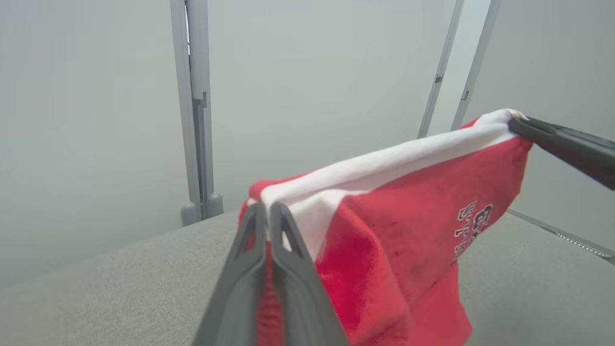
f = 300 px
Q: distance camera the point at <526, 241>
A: Maybe 0.50 metres.
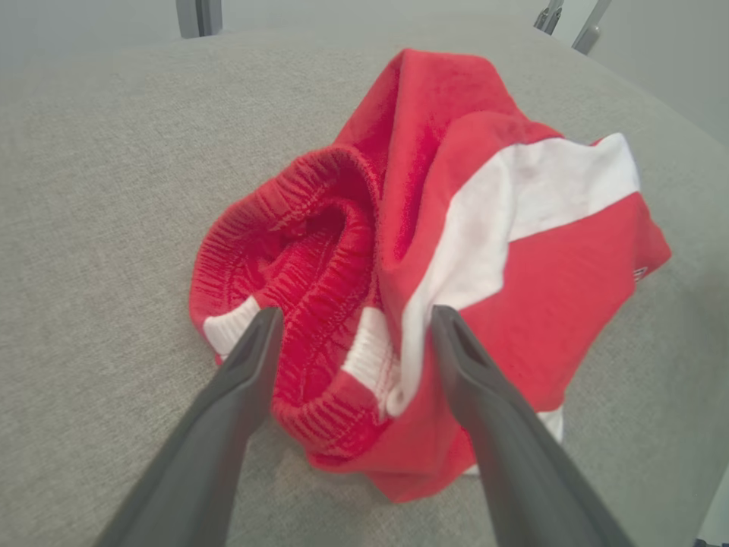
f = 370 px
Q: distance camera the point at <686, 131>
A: Maybe 0.42 metres.
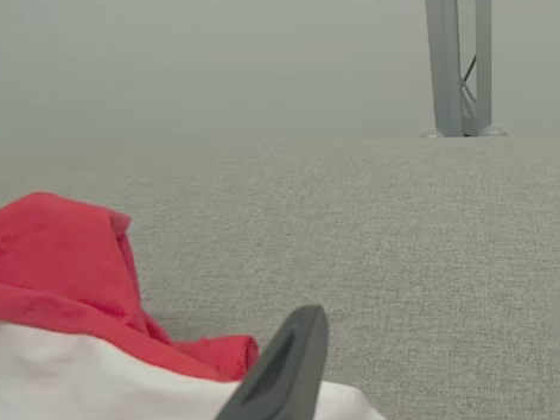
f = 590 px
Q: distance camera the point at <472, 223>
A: Maybe 0.31 metres.
